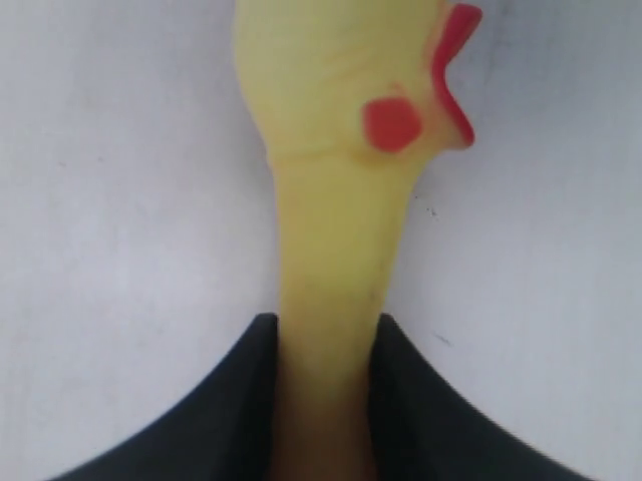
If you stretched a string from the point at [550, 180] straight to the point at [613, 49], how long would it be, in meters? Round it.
Around 0.04 meters
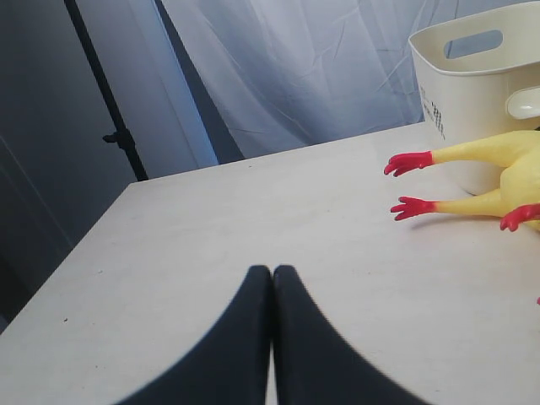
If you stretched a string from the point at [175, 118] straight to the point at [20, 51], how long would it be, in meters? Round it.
Around 0.43 meters
